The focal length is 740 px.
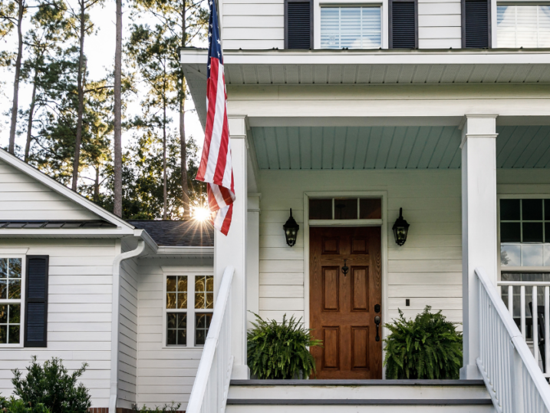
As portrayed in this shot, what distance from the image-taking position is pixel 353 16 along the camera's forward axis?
20.9 feet

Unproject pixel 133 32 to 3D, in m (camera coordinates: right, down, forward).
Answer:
(-4.16, -5.10, 21.88)

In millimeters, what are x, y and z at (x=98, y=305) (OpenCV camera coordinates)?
(-2213, 1238, 9383)

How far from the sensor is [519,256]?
8.03 metres

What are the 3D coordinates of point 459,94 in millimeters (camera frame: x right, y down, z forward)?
(1481, -898, 5896)

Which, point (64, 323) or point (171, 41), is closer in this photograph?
point (64, 323)

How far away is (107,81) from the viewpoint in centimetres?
2295

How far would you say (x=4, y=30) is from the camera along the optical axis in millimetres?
21966

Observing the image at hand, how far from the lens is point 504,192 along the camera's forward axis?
8.07 m

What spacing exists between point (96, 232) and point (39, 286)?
40.0 inches

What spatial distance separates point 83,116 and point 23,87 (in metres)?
1.96

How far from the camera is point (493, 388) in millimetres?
5020

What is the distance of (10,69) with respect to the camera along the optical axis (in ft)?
73.4

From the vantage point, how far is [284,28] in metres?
6.26

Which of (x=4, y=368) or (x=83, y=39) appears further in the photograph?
(x=83, y=39)

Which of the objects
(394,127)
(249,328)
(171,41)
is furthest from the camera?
(171,41)

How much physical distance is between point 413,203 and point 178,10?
50.6ft

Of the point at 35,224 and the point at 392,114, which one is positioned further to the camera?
the point at 35,224

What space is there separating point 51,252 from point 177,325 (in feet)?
7.40

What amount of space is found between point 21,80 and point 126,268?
14386 millimetres

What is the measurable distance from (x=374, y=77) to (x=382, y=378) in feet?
11.3

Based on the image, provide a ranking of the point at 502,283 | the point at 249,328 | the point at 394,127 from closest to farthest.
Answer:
the point at 502,283 < the point at 394,127 < the point at 249,328

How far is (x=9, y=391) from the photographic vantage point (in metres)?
9.20
